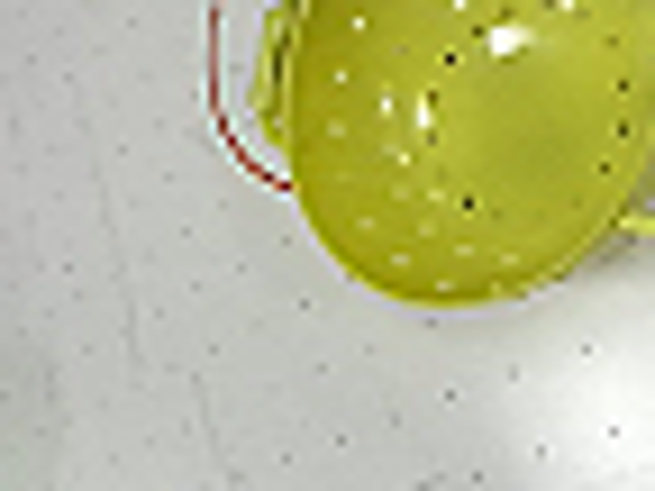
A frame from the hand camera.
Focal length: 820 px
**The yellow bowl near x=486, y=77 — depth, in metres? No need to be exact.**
0.26

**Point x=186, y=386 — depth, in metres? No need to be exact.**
0.35

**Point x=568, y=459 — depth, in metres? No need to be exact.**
0.24

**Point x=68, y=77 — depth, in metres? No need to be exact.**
0.42

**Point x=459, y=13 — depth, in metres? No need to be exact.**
0.26

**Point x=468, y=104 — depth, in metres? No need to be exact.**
0.26

